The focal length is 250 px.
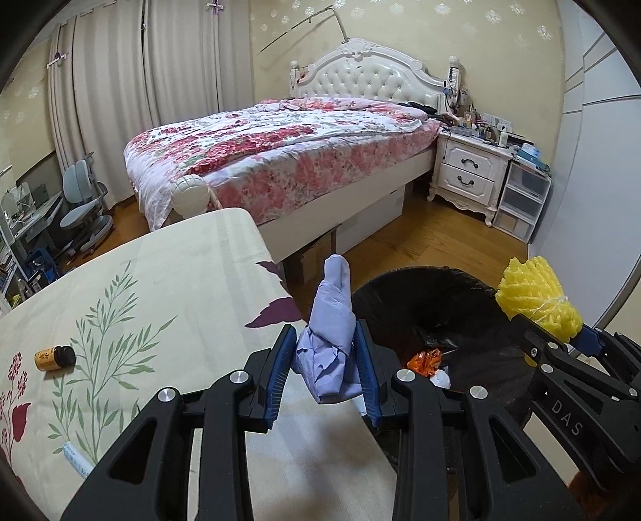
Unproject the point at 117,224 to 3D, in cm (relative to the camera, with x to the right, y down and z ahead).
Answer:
(-197.2, -43.4, 173.2)

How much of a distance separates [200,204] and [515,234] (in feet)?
6.099

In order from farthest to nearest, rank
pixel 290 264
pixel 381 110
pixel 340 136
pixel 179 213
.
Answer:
1. pixel 381 110
2. pixel 290 264
3. pixel 340 136
4. pixel 179 213

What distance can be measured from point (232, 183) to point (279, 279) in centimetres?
44.1

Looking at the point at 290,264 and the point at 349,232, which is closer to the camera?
the point at 290,264

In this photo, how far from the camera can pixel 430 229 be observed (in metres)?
1.410

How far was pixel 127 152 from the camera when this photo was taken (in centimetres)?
117.5

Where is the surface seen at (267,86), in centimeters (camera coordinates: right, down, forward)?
(-72.3, -243.2, 255.9)

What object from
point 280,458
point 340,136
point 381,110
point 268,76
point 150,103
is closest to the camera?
point 280,458

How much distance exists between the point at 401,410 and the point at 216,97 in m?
3.237

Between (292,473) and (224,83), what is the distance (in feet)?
10.881

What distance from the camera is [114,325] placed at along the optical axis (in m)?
0.179

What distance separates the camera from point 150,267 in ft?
0.806

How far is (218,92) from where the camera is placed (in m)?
2.176

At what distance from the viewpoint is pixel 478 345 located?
307mm

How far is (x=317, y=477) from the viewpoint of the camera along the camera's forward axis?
10.7 cm

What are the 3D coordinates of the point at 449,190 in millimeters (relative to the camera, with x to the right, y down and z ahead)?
(911, -562, 1524)

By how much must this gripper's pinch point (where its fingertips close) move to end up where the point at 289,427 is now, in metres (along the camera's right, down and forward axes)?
(-0.021, 0.065, 0.001)

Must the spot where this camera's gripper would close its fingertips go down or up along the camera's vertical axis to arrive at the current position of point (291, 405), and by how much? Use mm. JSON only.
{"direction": "down", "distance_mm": 55}

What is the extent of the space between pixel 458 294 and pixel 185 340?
0.351 metres

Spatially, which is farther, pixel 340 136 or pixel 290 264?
pixel 290 264

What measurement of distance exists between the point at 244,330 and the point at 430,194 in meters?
1.824

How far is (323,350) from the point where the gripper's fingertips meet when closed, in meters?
0.029

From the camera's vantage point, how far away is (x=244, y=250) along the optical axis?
0.266 metres

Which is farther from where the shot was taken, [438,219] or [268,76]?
[268,76]

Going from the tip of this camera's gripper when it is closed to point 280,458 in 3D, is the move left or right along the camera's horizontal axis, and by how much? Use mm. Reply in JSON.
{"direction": "left", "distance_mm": 25}

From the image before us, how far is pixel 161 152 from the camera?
31.84 inches
